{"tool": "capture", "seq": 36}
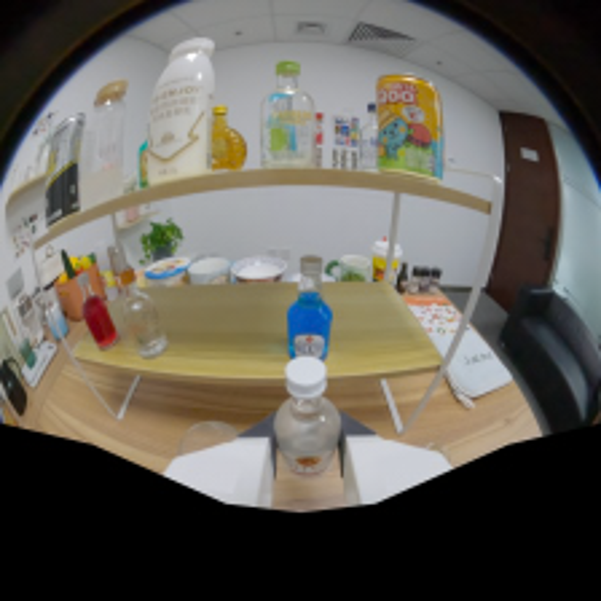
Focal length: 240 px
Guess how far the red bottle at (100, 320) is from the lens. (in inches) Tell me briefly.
Close to 7.9 inches.
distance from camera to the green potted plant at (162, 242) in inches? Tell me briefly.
Around 48.0 inches.
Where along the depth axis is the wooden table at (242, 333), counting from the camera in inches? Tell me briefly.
About 10.2 inches from the camera.
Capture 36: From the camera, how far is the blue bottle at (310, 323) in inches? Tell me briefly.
About 7.6 inches from the camera.
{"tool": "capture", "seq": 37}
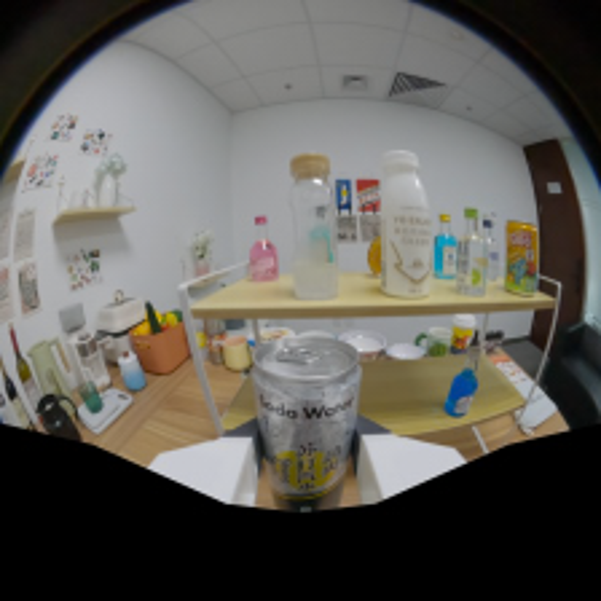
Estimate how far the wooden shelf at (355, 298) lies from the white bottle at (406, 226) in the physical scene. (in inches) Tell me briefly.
roughly 3.3 inches
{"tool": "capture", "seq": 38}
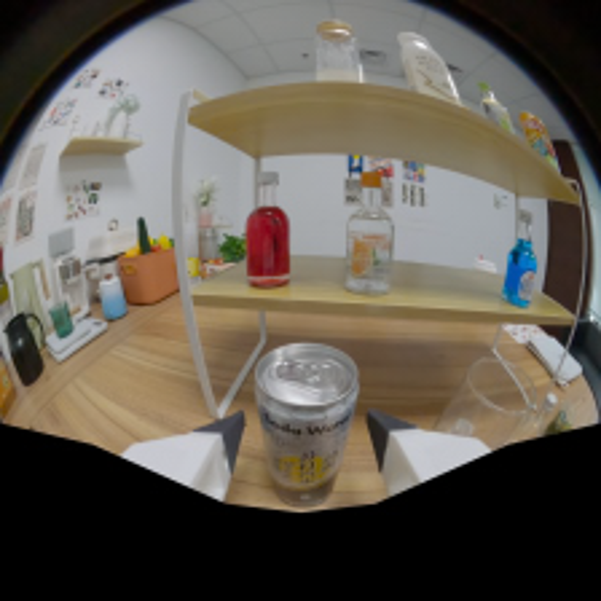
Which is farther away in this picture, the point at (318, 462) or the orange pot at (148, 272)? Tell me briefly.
It would be the orange pot at (148, 272).
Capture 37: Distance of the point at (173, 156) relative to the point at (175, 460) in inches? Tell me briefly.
It's about 61.6 inches.
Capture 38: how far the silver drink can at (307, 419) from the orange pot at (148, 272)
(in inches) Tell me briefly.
Roughly 24.9 inches in a straight line.
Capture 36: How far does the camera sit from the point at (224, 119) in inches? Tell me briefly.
Approximately 7.5 inches.
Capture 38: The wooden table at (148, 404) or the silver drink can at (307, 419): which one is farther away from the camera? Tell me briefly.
Farther: the wooden table
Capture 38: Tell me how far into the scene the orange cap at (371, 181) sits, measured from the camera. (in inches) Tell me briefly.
It's about 6.3 inches away.
